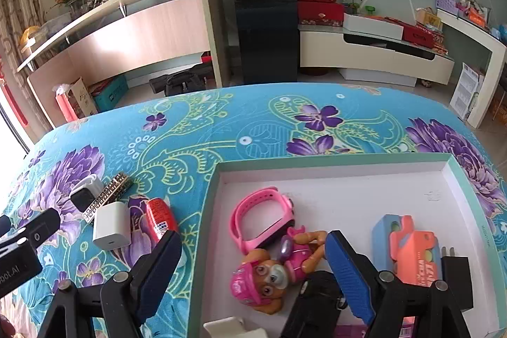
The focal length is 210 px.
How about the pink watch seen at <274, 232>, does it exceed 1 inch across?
Yes.
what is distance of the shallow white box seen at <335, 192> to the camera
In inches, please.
8.0 inches.
